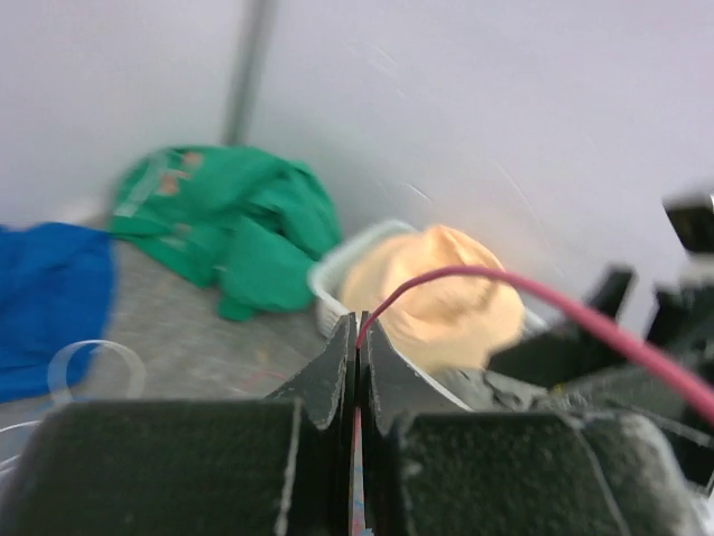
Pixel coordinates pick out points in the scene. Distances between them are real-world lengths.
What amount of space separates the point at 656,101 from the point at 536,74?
0.147 metres

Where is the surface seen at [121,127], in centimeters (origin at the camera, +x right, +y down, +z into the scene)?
(-33.3, -19.9, 62.2)

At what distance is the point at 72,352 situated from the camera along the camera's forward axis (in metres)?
0.497

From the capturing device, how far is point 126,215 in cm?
66.6

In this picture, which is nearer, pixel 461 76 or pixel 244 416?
pixel 244 416

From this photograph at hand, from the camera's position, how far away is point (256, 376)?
1.865 feet

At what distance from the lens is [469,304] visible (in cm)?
61.8

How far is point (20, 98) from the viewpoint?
0.491m

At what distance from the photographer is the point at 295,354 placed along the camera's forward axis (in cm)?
61.5

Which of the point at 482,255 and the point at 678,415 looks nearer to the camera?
the point at 678,415

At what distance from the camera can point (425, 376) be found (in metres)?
0.591

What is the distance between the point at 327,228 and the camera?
66.1 cm

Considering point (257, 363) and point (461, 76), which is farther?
point (461, 76)

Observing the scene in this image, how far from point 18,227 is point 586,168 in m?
0.765

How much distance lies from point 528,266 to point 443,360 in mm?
221

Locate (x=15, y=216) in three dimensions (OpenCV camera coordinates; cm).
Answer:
(-44.2, -6.6, 56.9)

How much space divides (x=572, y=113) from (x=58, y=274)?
2.275 feet
